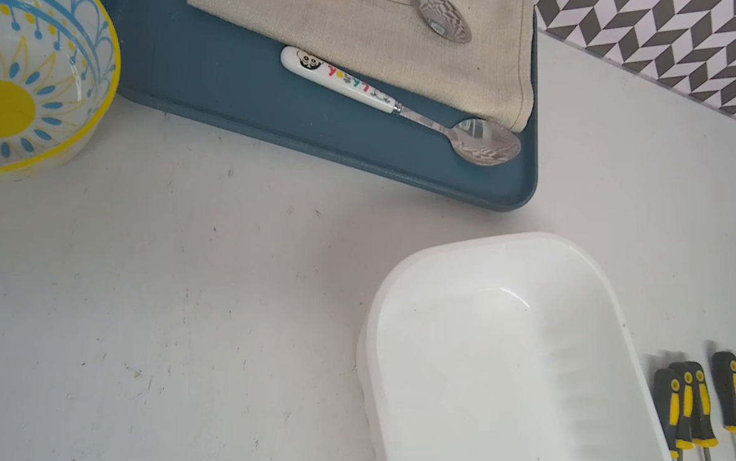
Based on this photo, what's the distance between the surface at (573, 356) and the blue tray at (205, 76)?

31.8 centimetres

Compare the depth of the cloth at (451, 70) and the blue tray at (205, 76). Which is farther?

the cloth

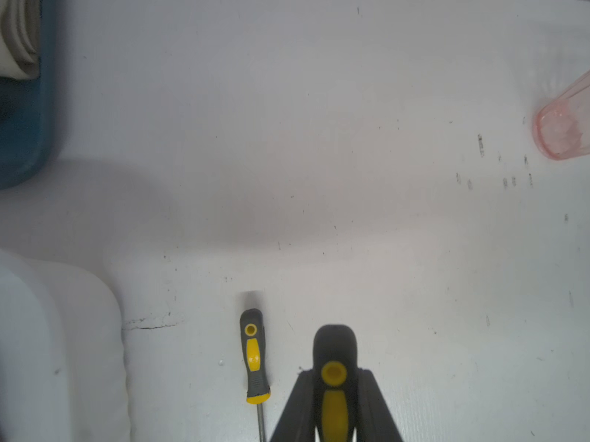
Based on this photo, what's the distance between the surface at (324, 402) and the loose file at (254, 355)?

12.3 centimetres

Compare the depth of the surface at (493, 79) and the loose file at (254, 355). Which is farther?

the surface at (493, 79)

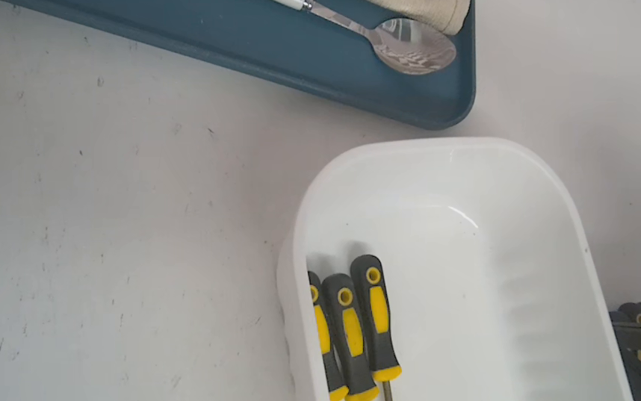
Based on this photo, what's the distance between the surface at (568, 352) and the surface at (448, 0)?

23.1 centimetres

Compare the depth of the surface at (568, 352) and the surface at (448, 0). Which is farther?

the surface at (448, 0)

